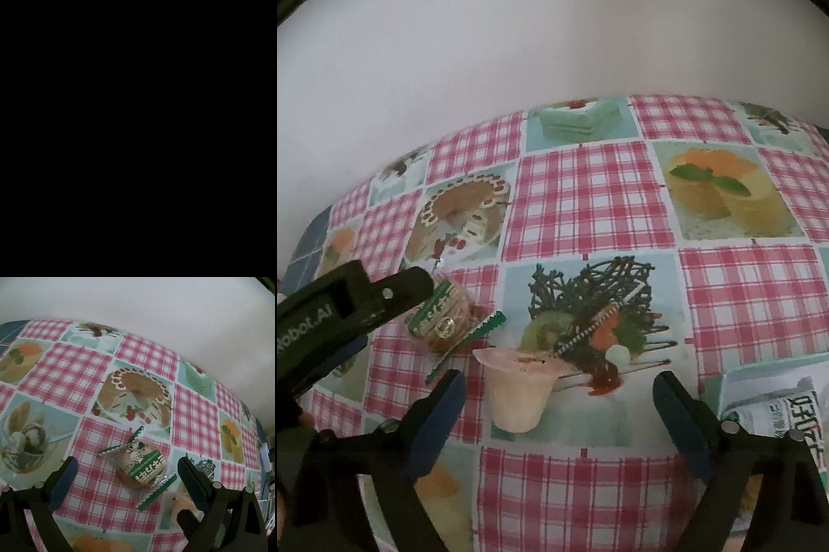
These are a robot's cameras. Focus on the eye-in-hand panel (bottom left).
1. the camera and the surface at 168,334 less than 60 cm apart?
yes
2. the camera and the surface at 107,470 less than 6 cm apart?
no
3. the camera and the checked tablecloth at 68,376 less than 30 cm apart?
yes
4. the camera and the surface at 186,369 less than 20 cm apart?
no
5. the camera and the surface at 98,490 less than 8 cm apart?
no
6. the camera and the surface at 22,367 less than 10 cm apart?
no
